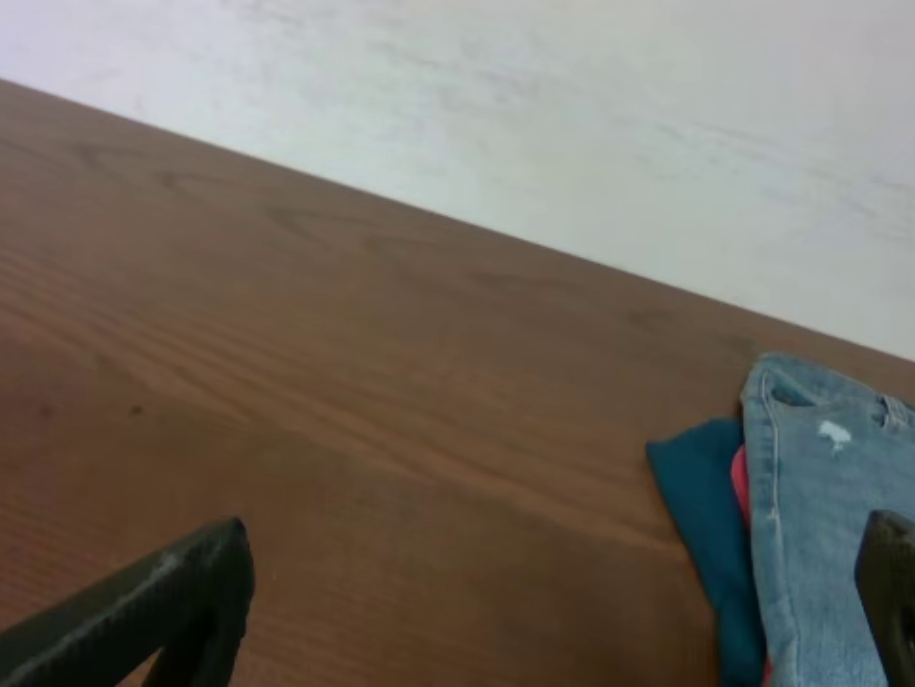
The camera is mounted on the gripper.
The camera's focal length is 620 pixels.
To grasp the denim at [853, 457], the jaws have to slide right.
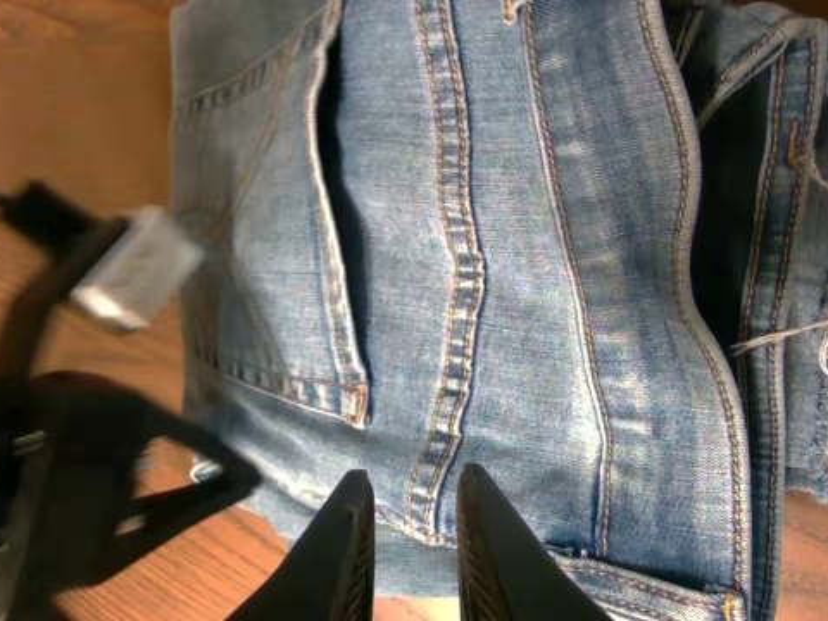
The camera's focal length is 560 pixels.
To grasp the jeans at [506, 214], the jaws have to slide right.
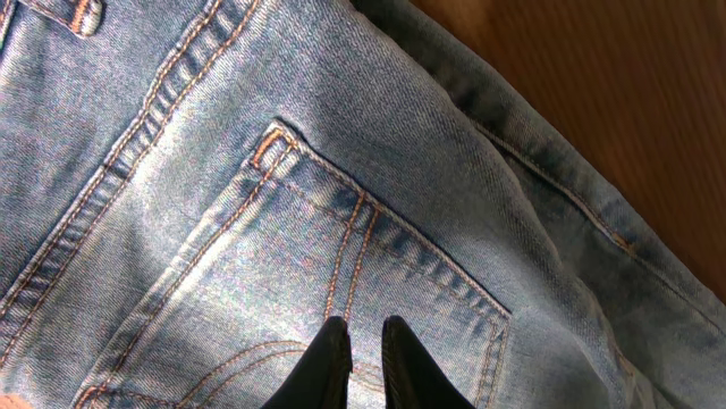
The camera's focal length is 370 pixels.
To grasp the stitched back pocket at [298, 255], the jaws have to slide left.
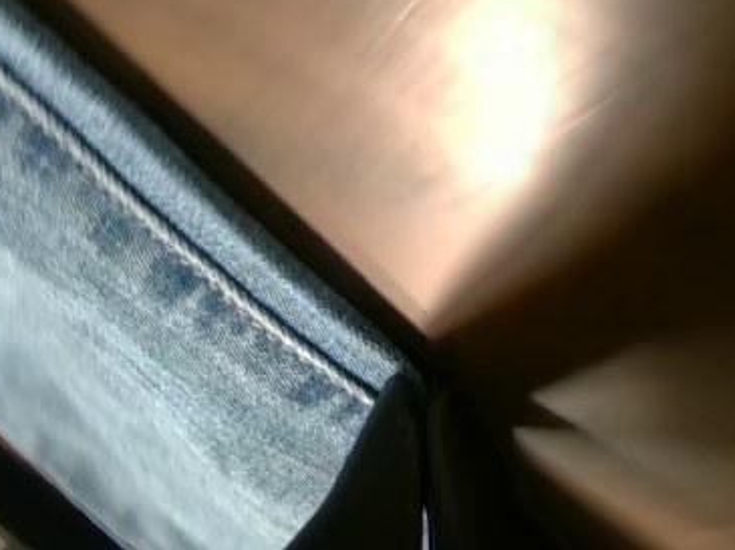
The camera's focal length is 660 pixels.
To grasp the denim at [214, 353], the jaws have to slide left.
